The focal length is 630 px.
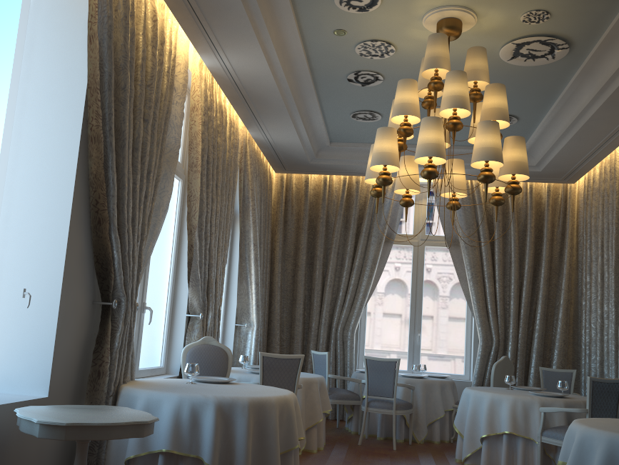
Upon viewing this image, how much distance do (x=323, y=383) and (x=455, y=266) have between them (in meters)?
3.95

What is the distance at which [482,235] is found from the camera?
1037 centimetres

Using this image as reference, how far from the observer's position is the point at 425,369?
955 cm

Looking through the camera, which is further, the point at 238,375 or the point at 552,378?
the point at 552,378

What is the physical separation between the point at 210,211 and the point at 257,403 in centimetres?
318

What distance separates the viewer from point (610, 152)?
8.68 meters

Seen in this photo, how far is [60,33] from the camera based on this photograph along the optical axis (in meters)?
4.72

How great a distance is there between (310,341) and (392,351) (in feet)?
23.3

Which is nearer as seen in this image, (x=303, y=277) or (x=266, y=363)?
(x=266, y=363)

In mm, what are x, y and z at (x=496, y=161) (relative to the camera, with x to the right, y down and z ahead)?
(1542, -582, 5251)

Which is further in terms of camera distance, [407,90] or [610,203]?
[610,203]

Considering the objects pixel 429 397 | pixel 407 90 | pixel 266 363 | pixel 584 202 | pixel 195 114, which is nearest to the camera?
pixel 407 90

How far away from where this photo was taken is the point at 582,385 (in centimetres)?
959

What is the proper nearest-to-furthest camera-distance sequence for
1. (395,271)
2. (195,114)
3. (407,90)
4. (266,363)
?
1. (407,90)
2. (266,363)
3. (195,114)
4. (395,271)

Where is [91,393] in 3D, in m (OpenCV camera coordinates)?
(-1.60, 1.18, 4.61)

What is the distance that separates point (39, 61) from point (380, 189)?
3030 mm

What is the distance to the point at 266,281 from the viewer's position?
10.4 m

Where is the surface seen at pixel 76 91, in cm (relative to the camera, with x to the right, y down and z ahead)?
(-170, -103, 462)

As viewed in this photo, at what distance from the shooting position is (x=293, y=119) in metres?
8.35

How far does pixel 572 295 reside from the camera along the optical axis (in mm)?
10280

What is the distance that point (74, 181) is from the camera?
450 cm

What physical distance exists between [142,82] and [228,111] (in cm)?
301

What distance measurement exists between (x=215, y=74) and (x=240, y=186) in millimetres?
2417
